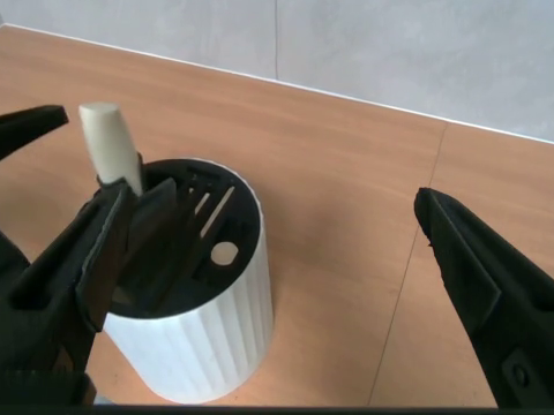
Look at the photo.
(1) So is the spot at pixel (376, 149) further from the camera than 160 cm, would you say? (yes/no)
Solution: No.
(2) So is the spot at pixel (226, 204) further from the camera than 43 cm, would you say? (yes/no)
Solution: No.
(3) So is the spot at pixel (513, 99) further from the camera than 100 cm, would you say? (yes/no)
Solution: No.
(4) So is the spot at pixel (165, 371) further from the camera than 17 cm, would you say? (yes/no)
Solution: Yes.
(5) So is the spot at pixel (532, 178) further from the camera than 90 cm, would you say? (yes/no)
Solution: No.
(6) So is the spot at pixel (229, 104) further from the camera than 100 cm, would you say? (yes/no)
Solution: No.
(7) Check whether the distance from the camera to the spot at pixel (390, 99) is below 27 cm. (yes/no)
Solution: No.
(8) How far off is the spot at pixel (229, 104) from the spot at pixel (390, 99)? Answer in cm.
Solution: 29.2
